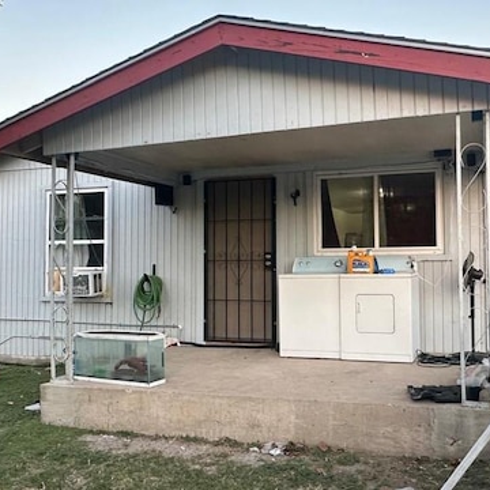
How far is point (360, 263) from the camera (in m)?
5.340
